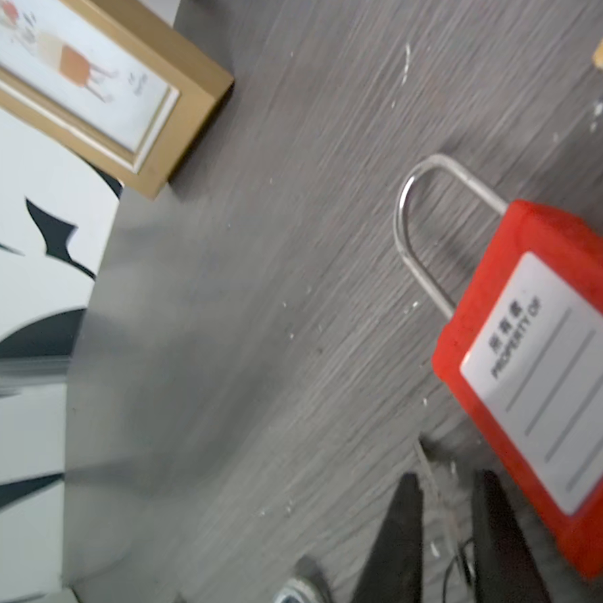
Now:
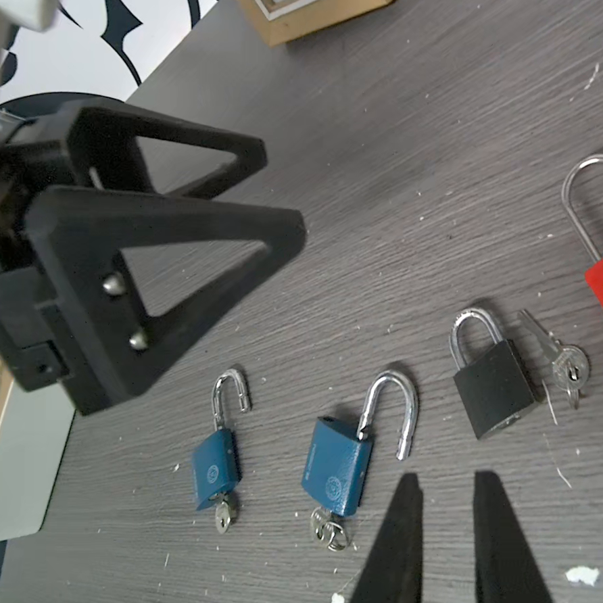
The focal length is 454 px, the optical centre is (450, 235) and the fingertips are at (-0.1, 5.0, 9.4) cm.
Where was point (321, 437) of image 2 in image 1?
out of view
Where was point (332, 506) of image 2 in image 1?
out of view
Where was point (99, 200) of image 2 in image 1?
out of view
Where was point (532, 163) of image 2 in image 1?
[375, 211]
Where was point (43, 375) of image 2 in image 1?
out of view
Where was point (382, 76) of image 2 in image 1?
[236, 176]
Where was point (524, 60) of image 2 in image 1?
[340, 86]
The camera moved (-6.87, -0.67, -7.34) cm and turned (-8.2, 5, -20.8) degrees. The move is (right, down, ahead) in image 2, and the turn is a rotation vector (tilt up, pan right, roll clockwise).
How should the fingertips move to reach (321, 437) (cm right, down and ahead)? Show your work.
In image 1: out of view, so can't triangulate
Estimated depth: about 24.3 cm
Right of the camera: about -6.8 cm
Down from the camera: about 10.1 cm
Offset = (right, down, depth) - fingertips = (-6.8, 10.1, 24.3) - (-0.1, 5.0, 9.4) = (-6.7, 5.1, 14.9) cm
Is that point where the fingertips would close? no
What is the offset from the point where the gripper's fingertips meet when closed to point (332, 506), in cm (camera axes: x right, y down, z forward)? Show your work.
In image 1: out of view, so can't triangulate
Estimated depth: about 22.9 cm
Right of the camera: about -5.9 cm
Down from the camera: about 12.8 cm
Offset = (right, down, depth) - fingertips = (-5.9, 12.8, 22.9) - (-0.1, 5.0, 9.4) = (-5.8, 7.8, 13.5) cm
Is that point where the fingertips would close? no
